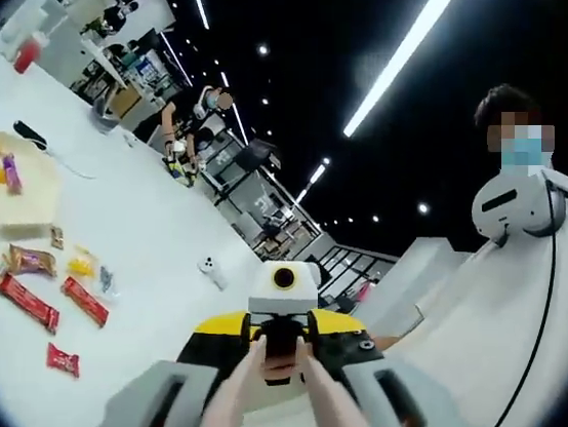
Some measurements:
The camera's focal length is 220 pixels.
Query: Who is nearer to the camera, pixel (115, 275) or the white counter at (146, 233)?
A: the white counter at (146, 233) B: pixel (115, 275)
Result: B
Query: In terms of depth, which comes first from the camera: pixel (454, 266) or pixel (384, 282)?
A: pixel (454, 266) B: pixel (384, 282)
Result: A
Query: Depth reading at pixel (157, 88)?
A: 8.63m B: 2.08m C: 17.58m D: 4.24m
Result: D
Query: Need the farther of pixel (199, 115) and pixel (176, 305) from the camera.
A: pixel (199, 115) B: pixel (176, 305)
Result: A
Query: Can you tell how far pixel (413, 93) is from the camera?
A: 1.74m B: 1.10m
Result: A
